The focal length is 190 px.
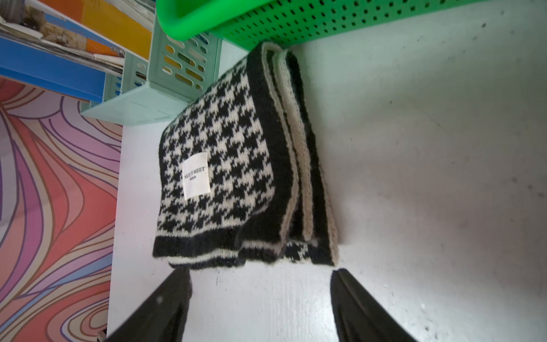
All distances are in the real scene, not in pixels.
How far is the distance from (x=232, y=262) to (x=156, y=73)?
0.697 ft

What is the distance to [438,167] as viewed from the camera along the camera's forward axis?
12.9 cm

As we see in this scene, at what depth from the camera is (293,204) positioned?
0.14 meters

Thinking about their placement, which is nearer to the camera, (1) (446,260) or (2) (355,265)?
(1) (446,260)

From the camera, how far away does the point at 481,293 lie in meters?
0.11

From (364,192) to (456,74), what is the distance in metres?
0.10

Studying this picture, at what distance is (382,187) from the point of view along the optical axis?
147 millimetres

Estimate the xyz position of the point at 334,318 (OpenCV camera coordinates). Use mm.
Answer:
(34, 67, 93)

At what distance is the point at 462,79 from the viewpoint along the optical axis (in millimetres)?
127

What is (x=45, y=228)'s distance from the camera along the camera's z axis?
0.42 m

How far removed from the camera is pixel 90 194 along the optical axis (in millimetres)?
481

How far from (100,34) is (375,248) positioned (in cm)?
31.9

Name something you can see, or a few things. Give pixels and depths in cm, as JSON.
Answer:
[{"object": "scarf", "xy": [236, 165], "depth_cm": 18.0}]

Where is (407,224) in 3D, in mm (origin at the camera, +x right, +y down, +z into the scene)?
(101, 35, 136)

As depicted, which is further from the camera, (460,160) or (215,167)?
(215,167)

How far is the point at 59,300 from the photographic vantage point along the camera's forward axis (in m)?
0.42

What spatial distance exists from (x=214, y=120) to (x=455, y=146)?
0.20m

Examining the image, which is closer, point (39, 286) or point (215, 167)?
point (215, 167)
